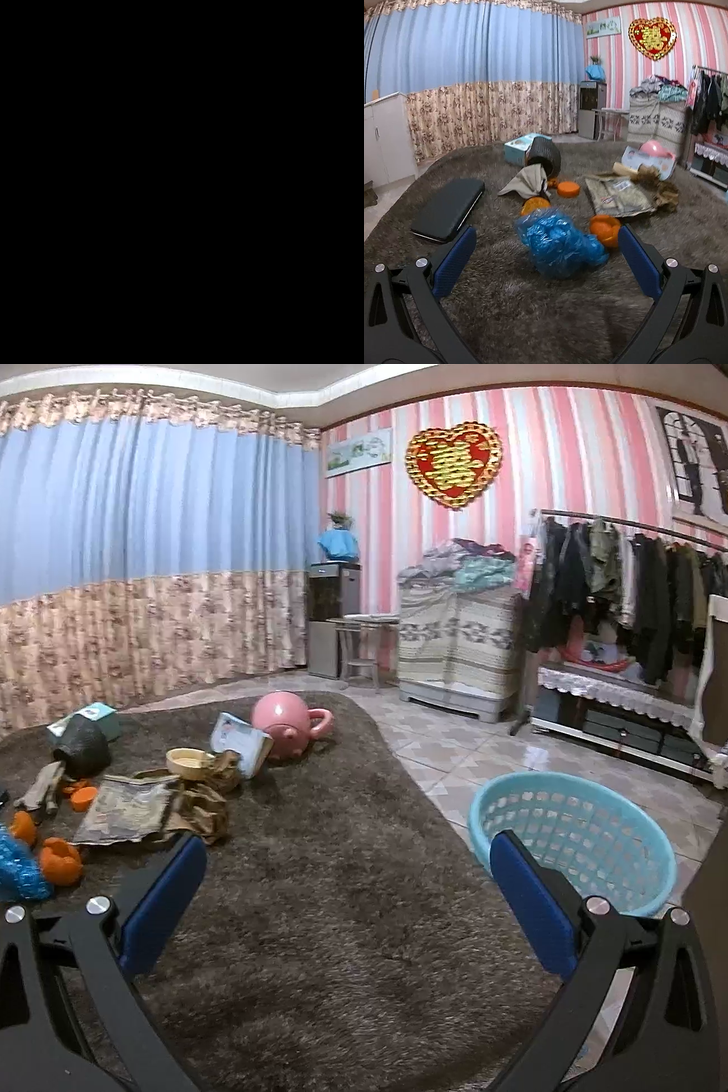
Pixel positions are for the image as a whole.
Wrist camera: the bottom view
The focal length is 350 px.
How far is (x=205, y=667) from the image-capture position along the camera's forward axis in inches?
100.55

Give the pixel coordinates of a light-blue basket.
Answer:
(570, 835)

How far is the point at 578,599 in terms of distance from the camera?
1.447 meters

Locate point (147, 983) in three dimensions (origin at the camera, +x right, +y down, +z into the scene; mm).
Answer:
(-126, 153, 131)

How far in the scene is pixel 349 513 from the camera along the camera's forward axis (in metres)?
2.724

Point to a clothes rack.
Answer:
[643,599]

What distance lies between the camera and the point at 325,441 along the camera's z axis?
2.567 m

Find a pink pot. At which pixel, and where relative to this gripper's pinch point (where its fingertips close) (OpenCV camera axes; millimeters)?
(287,722), offset (-85, -44, 271)

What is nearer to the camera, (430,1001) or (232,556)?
(430,1001)

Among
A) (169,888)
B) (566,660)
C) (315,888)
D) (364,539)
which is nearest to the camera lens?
(169,888)

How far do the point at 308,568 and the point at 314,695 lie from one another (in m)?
2.670

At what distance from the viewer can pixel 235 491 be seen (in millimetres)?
2187

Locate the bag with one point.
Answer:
(9, 862)

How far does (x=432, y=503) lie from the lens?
7.348 ft

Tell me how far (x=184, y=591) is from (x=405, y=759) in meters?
2.045

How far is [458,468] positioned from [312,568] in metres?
1.539

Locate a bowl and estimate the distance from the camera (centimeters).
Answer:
[188, 763], 36.1 centimeters

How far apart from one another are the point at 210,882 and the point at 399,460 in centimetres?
314.3

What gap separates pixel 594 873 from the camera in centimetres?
35.7

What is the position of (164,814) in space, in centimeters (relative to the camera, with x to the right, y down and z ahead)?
(-18.3, 8.0, 27.2)

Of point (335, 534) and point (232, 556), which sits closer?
point (232, 556)

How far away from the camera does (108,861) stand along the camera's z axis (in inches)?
8.72
